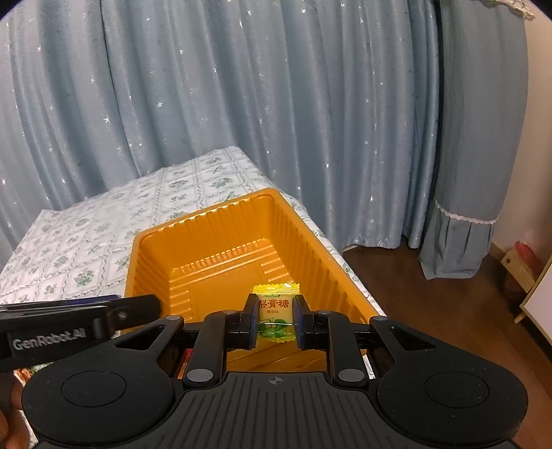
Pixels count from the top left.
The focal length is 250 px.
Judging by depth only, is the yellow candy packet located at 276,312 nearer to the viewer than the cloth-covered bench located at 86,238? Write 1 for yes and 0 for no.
1

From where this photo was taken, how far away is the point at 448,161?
87.7 cm

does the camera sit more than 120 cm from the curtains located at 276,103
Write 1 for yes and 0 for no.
0

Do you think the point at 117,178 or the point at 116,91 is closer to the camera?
the point at 116,91

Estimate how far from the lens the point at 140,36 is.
53.4 cm

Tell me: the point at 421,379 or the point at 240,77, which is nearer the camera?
the point at 421,379

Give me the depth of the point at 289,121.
87.0 cm

